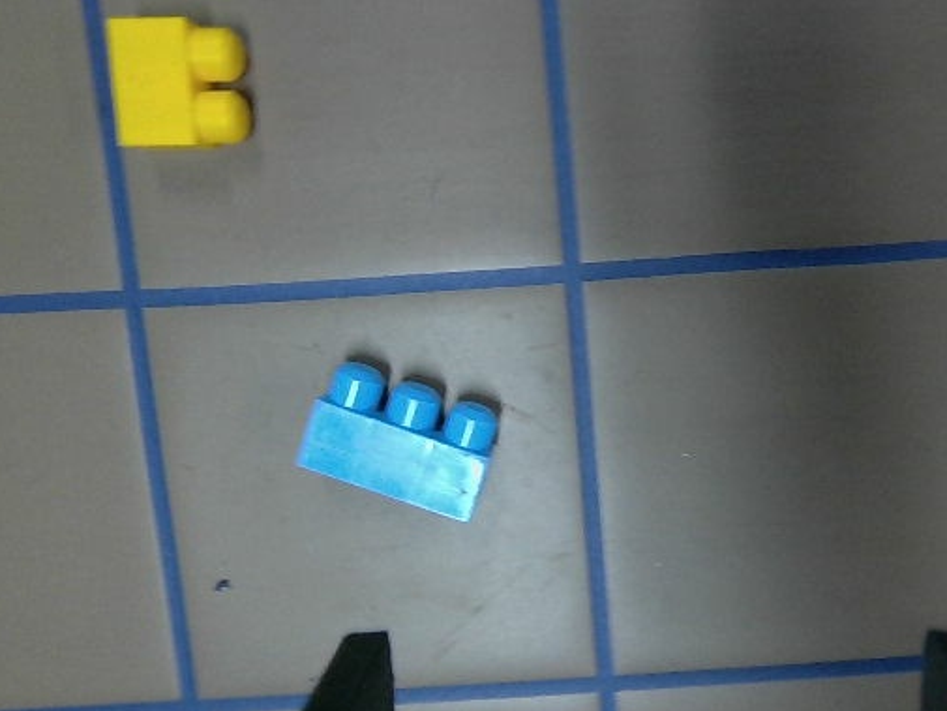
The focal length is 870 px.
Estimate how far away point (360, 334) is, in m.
0.480
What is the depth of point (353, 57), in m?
0.460
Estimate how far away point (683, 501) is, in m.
0.493
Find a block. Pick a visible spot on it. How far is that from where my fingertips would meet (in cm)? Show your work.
Where the fingertips would meet: pixel (663, 643), depth ~ 16.0 cm
Block: pixel (379, 449), depth ~ 45.7 cm
Ahead = object depth - fingertip depth = 45.7 - 16.0 = 29.7 cm
Right of the fingertips ~ -12.6 cm
Down from the fingertips ~ 0.4 cm
Distance = sqrt(ahead**2 + right**2 + down**2) = sqrt(29.7**2 + (-12.6)**2 + 0.4**2) = 32.3 cm
